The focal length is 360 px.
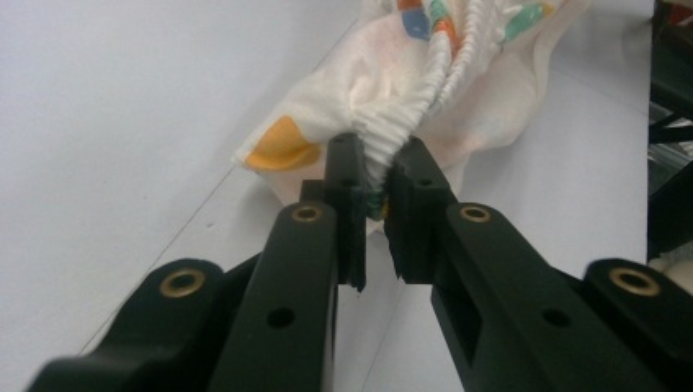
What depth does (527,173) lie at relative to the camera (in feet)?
0.635

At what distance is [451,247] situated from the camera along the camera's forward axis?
0.234ft

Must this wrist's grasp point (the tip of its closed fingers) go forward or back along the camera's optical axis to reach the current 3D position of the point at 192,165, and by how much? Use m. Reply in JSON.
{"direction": "forward", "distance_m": 0.051}

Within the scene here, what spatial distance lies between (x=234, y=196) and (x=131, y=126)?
6.0 cm

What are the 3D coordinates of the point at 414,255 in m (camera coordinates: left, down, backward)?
(-0.016, 0.014, -0.086)

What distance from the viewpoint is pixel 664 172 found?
1.134 m

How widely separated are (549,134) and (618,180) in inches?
1.82

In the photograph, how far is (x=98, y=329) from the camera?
0.123 meters

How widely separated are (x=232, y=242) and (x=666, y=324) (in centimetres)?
13.3

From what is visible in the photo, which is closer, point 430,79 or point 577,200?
point 430,79

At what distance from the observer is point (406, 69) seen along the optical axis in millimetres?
111

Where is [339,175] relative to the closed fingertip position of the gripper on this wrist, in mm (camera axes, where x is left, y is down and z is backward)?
(6, 0, 24)

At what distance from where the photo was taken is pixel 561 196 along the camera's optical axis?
191 millimetres

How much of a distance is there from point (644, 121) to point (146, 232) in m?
0.300

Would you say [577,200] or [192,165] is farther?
[577,200]

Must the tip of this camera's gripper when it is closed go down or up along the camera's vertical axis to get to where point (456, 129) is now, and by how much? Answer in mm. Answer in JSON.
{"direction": "up", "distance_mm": 19}

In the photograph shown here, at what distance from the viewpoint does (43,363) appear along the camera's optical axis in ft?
0.381

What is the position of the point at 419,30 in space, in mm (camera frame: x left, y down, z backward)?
(-24, -55, -117)

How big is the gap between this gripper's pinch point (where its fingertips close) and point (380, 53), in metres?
0.040

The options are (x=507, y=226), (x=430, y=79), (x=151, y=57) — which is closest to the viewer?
(x=507, y=226)

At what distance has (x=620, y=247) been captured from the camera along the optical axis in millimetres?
182

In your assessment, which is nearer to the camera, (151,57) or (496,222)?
(496,222)

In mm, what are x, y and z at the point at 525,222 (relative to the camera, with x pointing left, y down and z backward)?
(-90, 14, -178)

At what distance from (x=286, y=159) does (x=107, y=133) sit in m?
0.099

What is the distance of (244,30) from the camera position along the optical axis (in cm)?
20.4

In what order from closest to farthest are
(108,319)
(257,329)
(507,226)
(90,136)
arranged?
1. (257,329)
2. (507,226)
3. (108,319)
4. (90,136)

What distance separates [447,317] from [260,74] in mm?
162
